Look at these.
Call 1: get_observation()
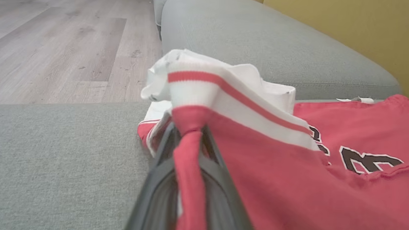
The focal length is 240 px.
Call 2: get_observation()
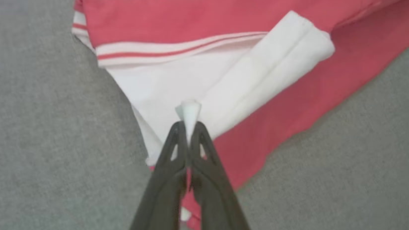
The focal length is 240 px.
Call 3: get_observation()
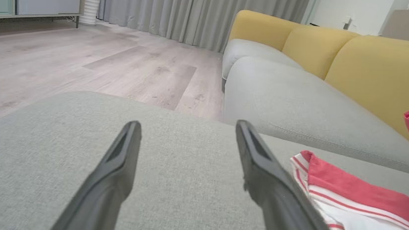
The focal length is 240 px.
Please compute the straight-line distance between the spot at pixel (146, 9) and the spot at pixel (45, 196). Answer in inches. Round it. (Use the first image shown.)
100 inches
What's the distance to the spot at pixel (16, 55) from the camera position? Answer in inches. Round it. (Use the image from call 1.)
47 inches
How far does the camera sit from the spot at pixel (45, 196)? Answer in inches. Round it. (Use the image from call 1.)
7 inches
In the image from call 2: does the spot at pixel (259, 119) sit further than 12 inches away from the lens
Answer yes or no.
No
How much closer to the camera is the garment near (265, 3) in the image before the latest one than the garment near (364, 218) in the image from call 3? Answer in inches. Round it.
2 inches
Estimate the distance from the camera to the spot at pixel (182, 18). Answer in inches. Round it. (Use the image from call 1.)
35 inches
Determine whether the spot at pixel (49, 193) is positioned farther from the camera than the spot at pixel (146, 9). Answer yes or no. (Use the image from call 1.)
No
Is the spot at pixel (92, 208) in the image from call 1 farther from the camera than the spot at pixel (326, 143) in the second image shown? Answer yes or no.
No
